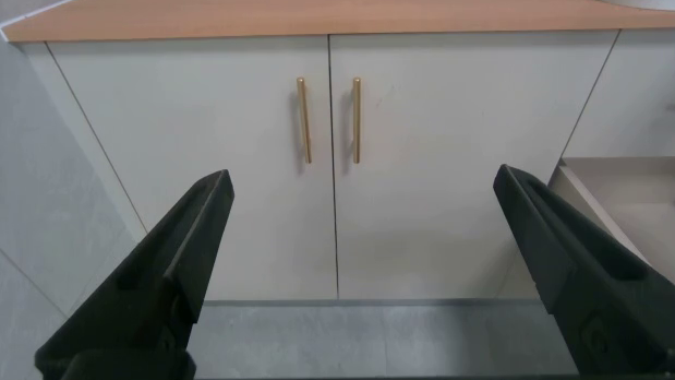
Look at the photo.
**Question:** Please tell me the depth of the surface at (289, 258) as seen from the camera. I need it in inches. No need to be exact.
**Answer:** 32 inches

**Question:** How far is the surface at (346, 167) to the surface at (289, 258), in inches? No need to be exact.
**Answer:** 11 inches

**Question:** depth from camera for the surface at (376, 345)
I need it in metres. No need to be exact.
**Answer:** 0.92 metres

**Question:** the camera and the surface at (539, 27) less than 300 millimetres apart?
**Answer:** No

